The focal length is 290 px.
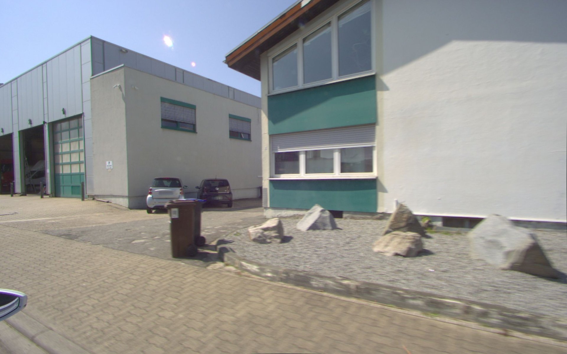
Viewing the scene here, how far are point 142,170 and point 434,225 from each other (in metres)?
13.5

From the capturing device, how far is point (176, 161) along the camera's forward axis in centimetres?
1660

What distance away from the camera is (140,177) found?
48.3ft

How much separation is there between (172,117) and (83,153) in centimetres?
596

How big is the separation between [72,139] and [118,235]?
14.6m

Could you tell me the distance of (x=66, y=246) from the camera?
238 inches

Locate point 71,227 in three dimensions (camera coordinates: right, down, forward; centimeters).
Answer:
(-627, 127, 858)

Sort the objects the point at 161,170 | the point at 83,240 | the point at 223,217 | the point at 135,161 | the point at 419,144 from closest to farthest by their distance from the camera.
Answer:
the point at 83,240, the point at 419,144, the point at 223,217, the point at 135,161, the point at 161,170

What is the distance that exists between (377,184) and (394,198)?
1.82 feet

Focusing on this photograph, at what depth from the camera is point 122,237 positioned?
6761mm

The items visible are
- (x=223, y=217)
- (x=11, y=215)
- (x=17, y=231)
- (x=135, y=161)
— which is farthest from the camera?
(x=135, y=161)

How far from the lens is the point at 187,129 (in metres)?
20.9

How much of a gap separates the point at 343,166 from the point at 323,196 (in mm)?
1055

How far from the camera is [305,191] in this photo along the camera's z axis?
902 cm

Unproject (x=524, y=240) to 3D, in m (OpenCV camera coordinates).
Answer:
(2.81, 0.65, 3.38)

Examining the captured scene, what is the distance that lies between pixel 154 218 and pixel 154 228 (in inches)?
114

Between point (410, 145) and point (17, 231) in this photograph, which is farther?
point (17, 231)

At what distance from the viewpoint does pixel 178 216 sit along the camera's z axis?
4.90 metres

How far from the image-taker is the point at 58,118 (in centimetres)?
1832

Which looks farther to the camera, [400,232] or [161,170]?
[161,170]

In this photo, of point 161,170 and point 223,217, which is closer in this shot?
point 223,217

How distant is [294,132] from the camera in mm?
9340

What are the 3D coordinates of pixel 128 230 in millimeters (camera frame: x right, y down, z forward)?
(-4236, 1257, 7895)
